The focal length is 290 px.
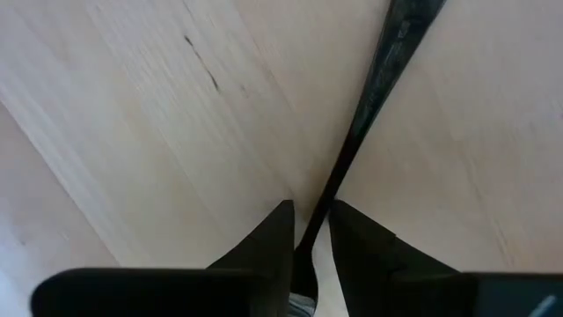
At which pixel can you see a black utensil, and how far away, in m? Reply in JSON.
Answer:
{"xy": [378, 79], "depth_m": 0.086}

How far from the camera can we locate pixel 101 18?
8.8 cm

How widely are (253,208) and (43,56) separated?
0.277 feet

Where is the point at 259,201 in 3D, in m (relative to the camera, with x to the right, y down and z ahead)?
(-0.009, 0.014, 0.100)

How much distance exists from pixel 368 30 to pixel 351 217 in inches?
2.23

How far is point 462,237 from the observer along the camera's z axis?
0.10 metres

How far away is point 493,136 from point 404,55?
40 millimetres

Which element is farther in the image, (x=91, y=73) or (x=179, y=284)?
(x=91, y=73)

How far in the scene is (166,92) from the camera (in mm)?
92

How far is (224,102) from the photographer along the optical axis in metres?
0.09

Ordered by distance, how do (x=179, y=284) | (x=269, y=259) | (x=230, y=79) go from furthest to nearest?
(x=230, y=79)
(x=269, y=259)
(x=179, y=284)

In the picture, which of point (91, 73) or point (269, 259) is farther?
point (91, 73)

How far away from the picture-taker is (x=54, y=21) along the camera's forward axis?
0.290 ft

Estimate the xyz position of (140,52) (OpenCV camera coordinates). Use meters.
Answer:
(-0.046, -0.035, 0.090)

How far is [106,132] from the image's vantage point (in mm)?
97

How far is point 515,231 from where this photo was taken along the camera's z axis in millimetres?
99

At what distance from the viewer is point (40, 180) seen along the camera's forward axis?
0.335 ft

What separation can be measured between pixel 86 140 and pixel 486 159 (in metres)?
0.14
